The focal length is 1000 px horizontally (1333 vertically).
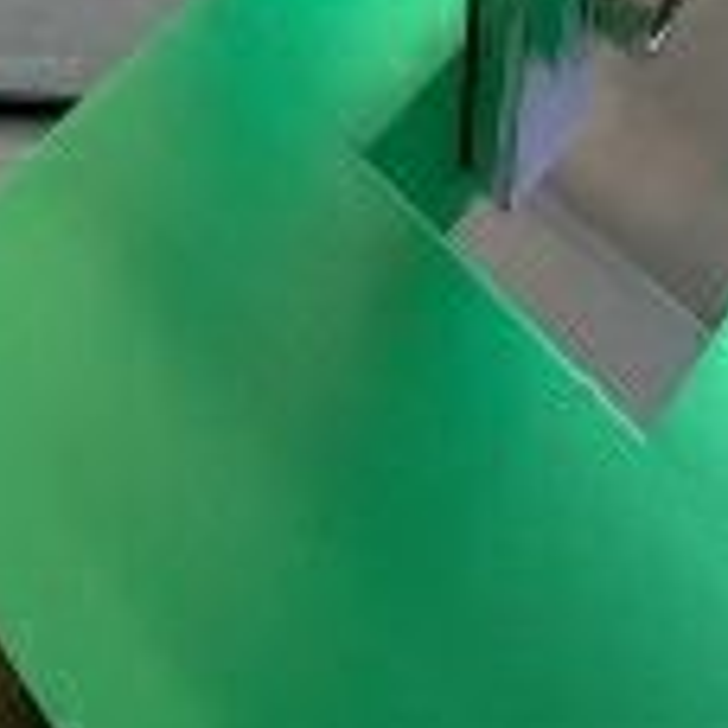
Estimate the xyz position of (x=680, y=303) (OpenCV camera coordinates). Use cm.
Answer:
(17.2, -2.5, 53.9)

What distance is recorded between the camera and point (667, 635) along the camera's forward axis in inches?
3.68

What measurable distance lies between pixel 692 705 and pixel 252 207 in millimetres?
60

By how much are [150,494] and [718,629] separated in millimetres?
55

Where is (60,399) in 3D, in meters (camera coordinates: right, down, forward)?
(-0.032, 0.003, 0.105)

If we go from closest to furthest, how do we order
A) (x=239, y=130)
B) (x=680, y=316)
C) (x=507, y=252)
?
(x=239, y=130), (x=507, y=252), (x=680, y=316)

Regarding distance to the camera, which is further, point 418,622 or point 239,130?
point 239,130

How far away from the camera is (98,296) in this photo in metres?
0.109

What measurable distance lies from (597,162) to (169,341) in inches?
19.12

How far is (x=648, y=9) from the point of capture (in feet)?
0.365

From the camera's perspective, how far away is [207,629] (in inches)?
3.75

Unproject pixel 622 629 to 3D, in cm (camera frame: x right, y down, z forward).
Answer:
(2.4, 1.8, 9.4)

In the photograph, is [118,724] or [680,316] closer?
[118,724]

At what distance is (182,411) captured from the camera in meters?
0.104

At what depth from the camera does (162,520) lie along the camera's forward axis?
99mm

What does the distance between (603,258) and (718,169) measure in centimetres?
7.1

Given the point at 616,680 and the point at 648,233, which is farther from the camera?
the point at 648,233

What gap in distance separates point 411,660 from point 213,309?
35 mm

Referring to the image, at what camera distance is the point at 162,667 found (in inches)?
3.72

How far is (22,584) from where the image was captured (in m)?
0.098

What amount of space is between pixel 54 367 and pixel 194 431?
0.017m

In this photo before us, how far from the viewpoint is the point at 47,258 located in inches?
4.37

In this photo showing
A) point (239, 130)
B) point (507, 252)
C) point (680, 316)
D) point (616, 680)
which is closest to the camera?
point (616, 680)
